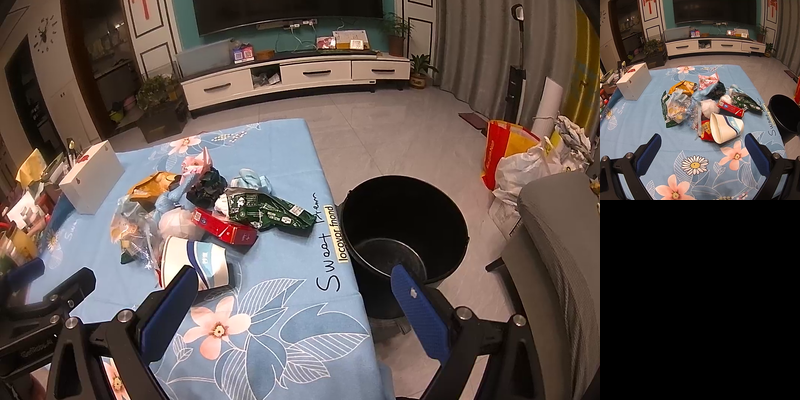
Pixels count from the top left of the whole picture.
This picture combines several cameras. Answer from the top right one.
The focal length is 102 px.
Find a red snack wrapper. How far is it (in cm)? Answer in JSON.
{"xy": [705, 130], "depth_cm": 29.3}
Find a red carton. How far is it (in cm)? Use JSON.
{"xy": [730, 108], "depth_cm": 30.9}
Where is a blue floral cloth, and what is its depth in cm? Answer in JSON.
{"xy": [640, 132], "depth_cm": 31.6}
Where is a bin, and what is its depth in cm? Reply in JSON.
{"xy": [785, 113], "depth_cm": 43.4}
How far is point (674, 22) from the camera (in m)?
1.406
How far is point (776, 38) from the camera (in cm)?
160.4
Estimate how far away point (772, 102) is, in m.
0.401
